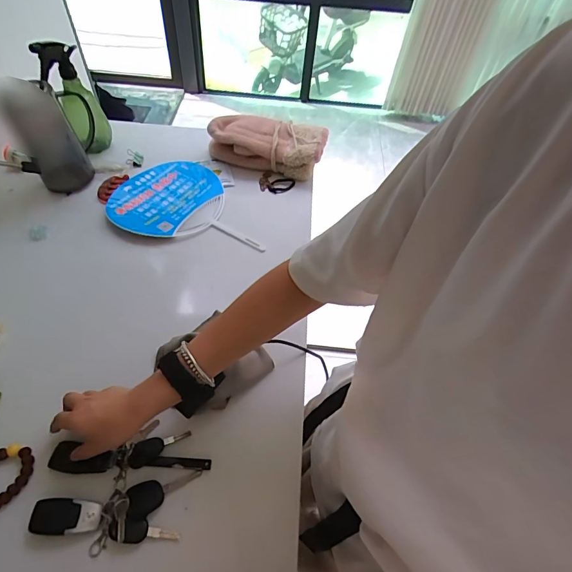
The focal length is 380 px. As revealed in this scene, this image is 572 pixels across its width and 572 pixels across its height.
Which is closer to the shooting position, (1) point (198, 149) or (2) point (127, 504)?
(2) point (127, 504)

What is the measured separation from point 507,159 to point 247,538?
1.423 feet

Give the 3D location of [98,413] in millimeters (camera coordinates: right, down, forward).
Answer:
(-203, 138, 391)

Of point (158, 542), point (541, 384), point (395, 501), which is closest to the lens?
point (541, 384)

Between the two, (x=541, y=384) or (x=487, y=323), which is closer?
(x=541, y=384)

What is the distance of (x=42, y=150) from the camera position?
67.9 cm

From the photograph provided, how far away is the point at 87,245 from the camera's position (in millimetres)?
656

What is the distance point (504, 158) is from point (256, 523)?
0.426 m

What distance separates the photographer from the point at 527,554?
20.6cm

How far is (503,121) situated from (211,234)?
1.718ft

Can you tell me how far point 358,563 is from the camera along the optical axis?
0.412m

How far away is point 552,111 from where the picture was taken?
0.703ft

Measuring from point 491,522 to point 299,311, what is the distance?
25.4cm

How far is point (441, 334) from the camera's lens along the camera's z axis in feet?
0.910

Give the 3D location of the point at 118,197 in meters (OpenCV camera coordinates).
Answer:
(-0.316, -0.165, 0.704)

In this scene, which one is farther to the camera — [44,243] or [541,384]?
[44,243]

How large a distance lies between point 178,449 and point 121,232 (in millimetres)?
397

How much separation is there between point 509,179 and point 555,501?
0.177 meters

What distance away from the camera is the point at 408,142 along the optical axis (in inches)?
105.69

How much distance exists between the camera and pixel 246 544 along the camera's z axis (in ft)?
1.336

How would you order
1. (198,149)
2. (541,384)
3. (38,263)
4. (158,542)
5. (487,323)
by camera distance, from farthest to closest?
(198,149), (38,263), (158,542), (487,323), (541,384)

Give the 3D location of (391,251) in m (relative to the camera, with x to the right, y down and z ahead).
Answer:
(0.086, -0.028, 0.323)

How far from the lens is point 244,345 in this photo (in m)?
0.416
